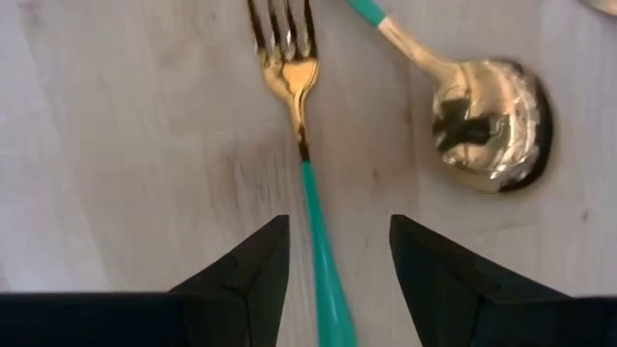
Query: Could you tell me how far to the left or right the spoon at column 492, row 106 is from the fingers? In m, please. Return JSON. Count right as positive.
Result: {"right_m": 0.052}
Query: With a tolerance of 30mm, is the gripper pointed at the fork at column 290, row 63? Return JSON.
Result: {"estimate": false}
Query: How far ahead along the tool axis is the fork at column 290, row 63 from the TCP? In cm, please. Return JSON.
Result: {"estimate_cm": 2.5}
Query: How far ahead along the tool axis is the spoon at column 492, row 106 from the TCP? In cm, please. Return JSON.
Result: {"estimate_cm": 1.2}
